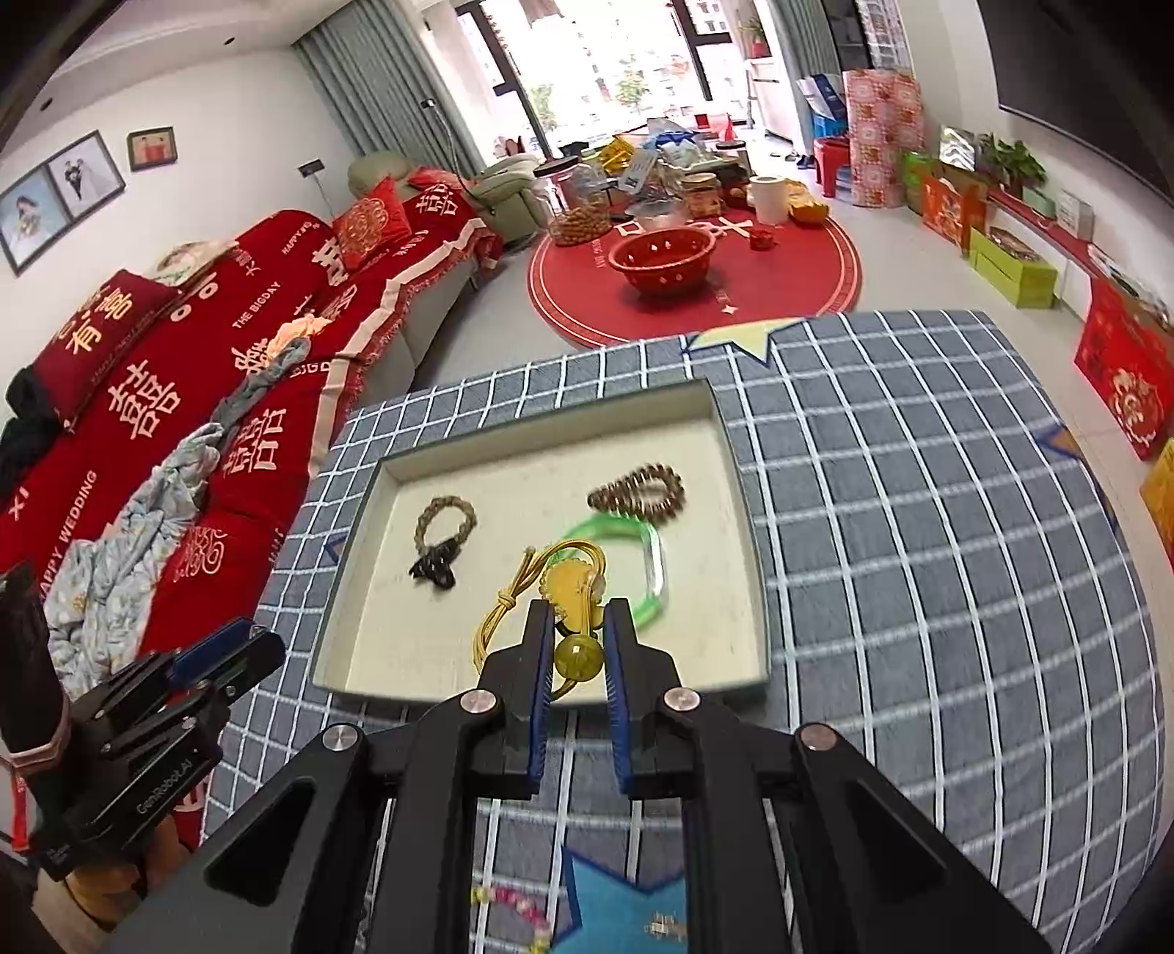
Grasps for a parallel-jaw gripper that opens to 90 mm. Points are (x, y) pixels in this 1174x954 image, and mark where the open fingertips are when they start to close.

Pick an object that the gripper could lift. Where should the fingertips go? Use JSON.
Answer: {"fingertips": [[726, 550], [775, 550]]}

